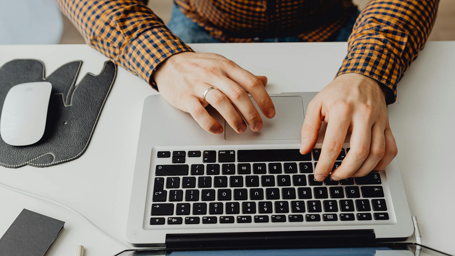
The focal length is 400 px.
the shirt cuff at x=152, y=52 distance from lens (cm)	56
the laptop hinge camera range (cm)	44
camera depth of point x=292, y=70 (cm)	59
